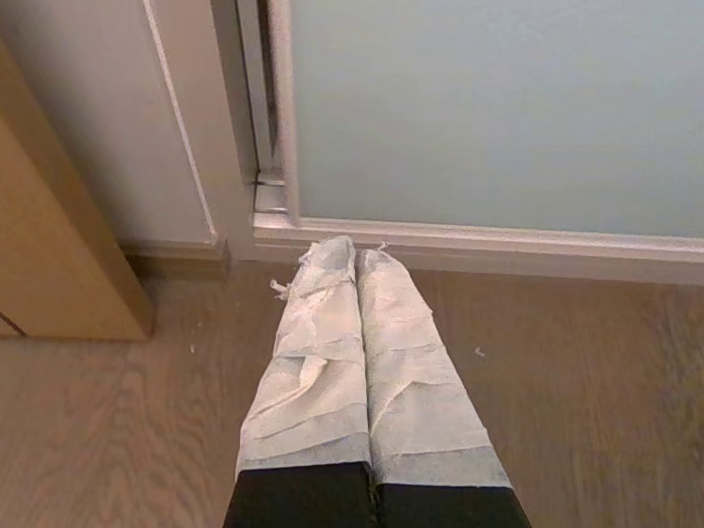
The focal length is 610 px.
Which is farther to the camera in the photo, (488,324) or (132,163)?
(488,324)

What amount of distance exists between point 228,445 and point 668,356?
553 mm

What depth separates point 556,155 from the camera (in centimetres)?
63.6

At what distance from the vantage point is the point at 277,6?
1.541 ft

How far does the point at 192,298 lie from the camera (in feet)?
2.542

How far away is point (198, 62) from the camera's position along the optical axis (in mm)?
492

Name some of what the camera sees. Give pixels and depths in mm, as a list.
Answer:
- door (584, 82): 544 mm

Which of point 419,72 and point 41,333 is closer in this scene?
point 419,72

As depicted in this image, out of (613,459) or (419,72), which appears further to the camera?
(613,459)

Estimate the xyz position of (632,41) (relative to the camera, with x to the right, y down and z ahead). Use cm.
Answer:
(22.1, -17.5, 50.7)

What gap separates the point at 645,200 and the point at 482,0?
35.8 cm

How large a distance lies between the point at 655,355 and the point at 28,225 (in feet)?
2.383

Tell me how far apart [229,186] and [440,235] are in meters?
0.273

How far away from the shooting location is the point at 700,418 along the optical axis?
2.460 feet

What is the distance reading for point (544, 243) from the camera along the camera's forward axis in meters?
0.775

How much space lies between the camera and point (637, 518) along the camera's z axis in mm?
688

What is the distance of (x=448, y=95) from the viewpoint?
0.558 m

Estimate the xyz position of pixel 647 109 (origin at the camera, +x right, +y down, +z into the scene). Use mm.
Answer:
(264, -138, 576)
